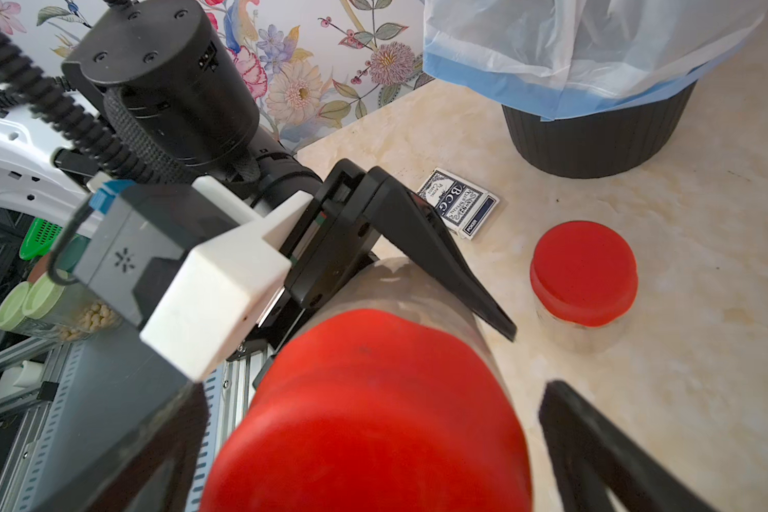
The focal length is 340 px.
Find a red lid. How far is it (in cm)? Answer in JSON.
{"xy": [584, 267], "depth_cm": 25.1}
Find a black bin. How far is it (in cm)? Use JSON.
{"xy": [591, 147], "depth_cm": 36.4}
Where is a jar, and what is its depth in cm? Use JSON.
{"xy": [70, 307], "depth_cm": 61.9}
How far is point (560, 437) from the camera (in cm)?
8.8
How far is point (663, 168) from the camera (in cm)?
38.5
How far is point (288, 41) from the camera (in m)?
0.612
